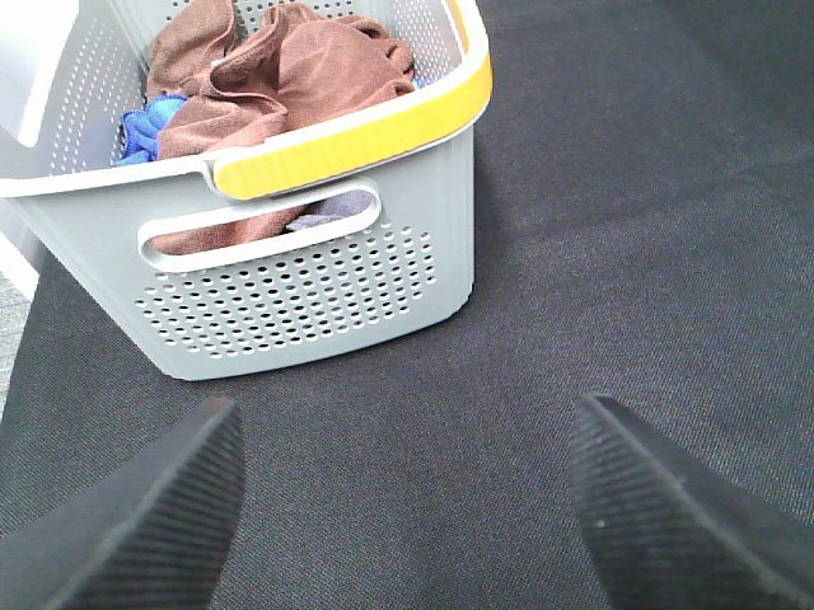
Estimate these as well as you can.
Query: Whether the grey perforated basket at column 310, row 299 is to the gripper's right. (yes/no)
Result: No.
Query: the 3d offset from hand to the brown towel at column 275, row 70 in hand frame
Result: 9.2 cm to the left, 4.9 cm up, 40.0 cm forward.
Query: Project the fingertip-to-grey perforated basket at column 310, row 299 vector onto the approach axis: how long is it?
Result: 24.2 cm.
